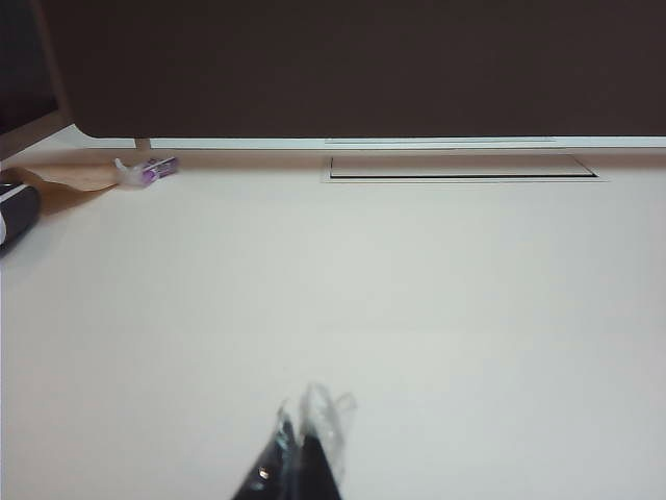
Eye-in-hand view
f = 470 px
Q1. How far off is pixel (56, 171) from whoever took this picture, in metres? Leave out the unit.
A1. 0.695

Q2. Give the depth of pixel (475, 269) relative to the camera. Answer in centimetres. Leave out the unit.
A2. 45.0

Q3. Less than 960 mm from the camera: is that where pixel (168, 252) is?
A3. Yes

